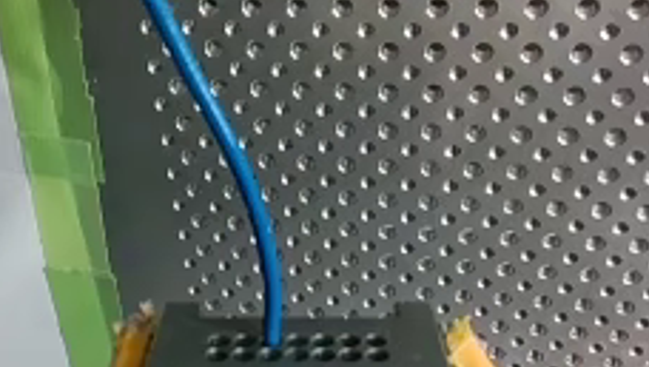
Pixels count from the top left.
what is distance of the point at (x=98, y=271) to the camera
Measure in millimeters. Roughly 486 millimeters.
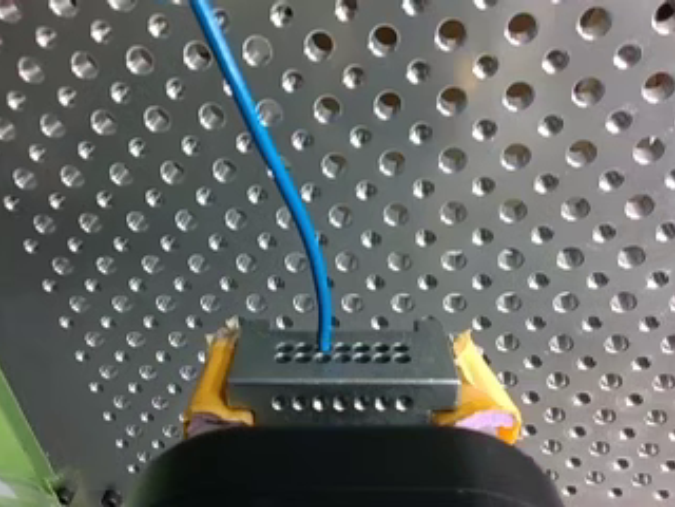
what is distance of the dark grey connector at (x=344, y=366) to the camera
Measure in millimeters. Roughly 110 millimeters.
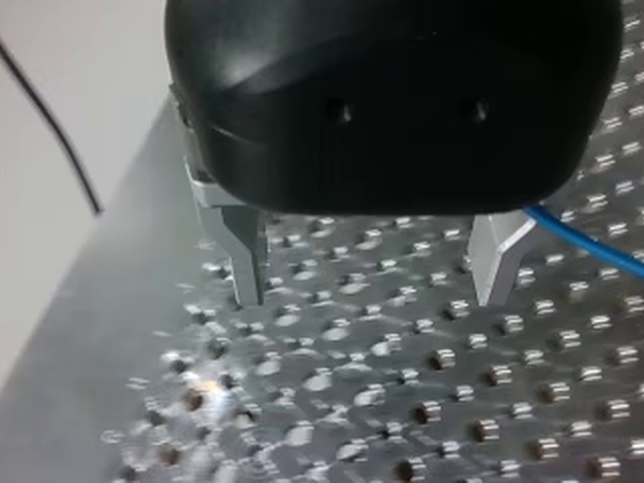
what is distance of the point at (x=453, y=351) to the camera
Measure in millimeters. Roughly 224 millimeters.
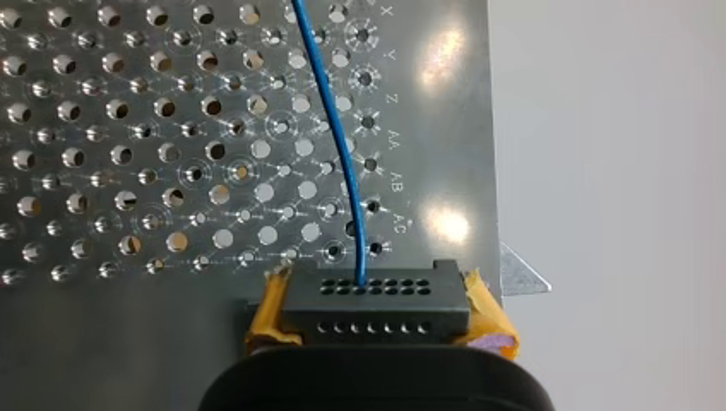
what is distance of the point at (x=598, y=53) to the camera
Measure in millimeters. Roughly 272 millimeters.
